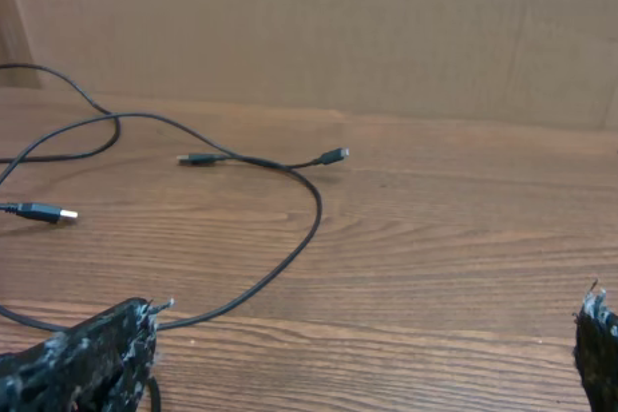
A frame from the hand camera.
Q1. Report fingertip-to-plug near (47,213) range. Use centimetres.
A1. approx. 37.3 cm

